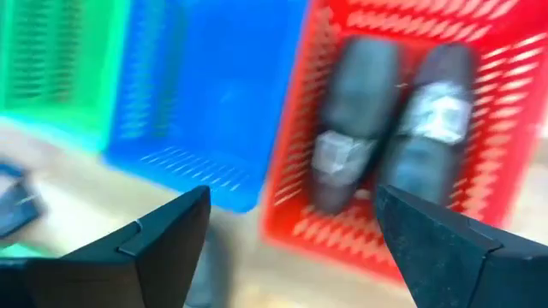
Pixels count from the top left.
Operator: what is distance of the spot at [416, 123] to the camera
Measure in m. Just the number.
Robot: 0.143
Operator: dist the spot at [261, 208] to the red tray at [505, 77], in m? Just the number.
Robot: 0.173
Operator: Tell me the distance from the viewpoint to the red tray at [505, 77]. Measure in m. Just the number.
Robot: 0.141
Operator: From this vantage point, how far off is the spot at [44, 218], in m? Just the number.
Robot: 0.289
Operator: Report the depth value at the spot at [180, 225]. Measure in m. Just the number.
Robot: 0.077
